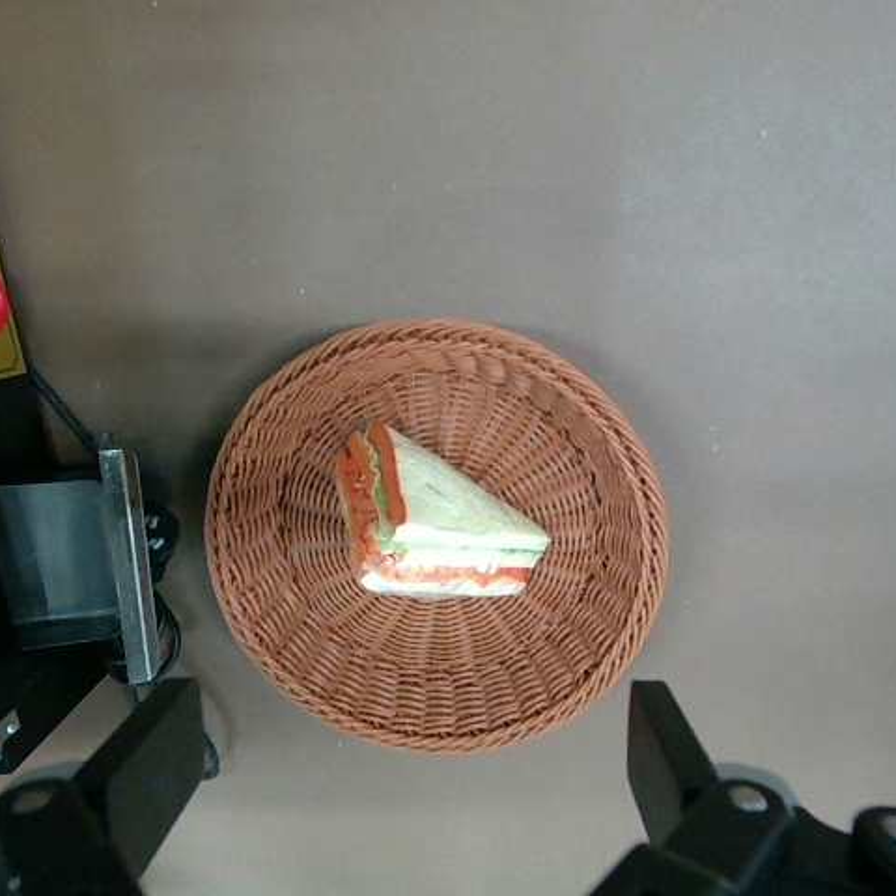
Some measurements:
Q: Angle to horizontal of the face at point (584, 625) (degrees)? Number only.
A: 56
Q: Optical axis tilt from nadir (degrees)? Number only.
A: 15
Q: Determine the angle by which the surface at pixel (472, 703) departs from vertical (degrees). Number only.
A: 36
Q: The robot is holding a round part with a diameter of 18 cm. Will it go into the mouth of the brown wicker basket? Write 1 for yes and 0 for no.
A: 1
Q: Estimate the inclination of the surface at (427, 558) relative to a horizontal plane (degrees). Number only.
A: 49
